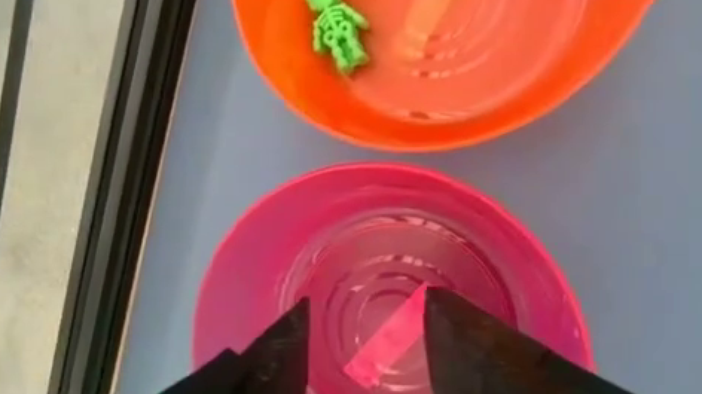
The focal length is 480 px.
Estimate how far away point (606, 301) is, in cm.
15.4
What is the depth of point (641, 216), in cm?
14.9
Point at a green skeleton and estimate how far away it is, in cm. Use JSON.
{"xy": [339, 21], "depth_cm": 16.9}
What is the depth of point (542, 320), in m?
0.139
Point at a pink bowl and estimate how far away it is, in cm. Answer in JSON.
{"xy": [372, 231], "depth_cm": 17.2}
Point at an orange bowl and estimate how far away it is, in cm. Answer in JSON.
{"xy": [531, 18], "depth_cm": 15.4}
